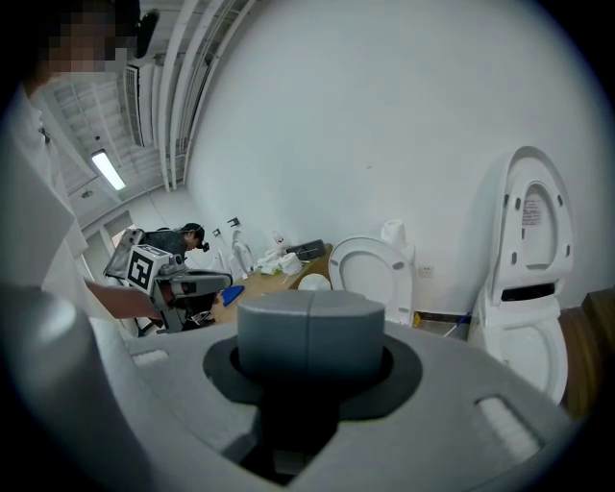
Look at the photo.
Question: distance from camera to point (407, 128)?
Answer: About 449 mm.

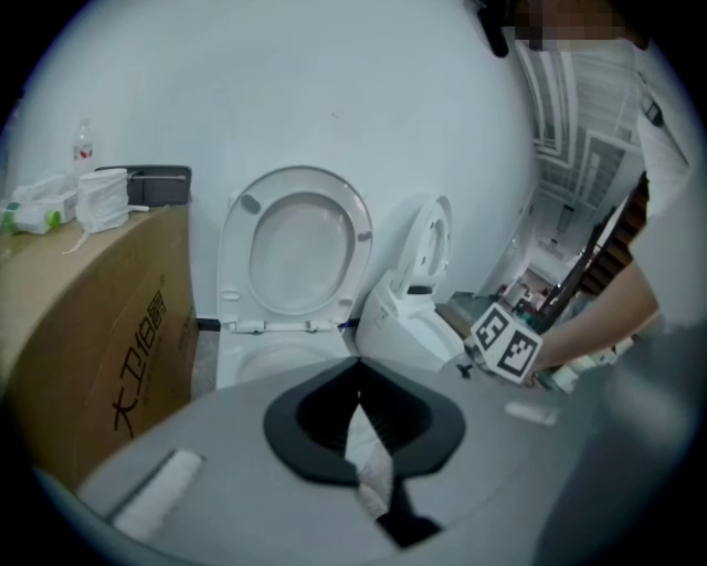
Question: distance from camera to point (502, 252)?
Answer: About 1980 mm.

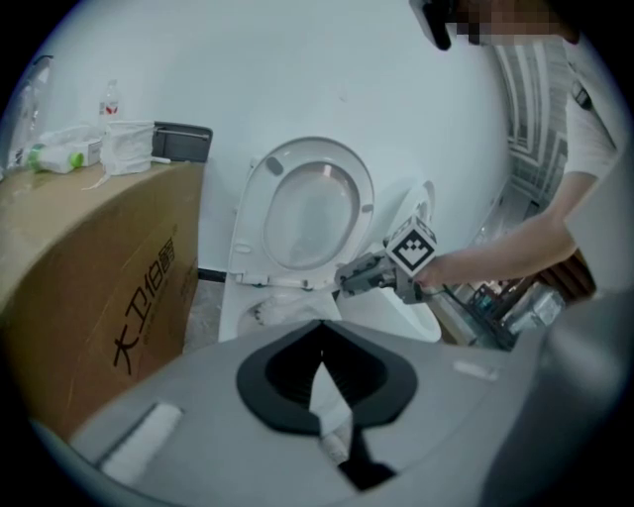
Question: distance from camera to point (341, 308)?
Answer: About 1005 mm.

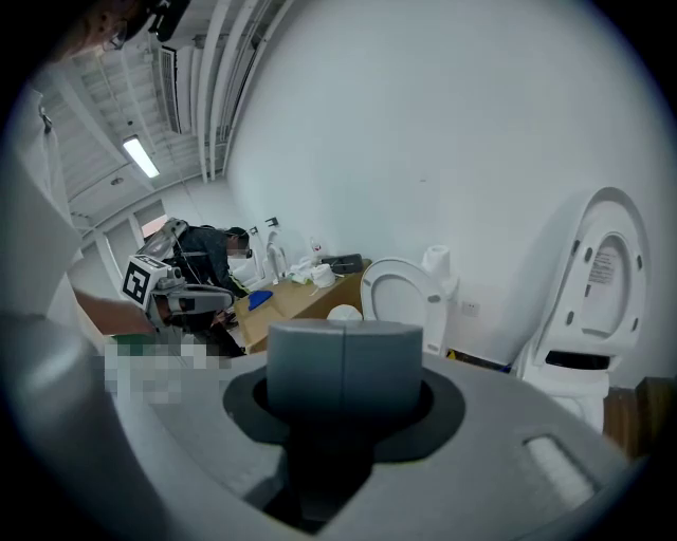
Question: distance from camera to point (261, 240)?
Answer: About 2580 mm.

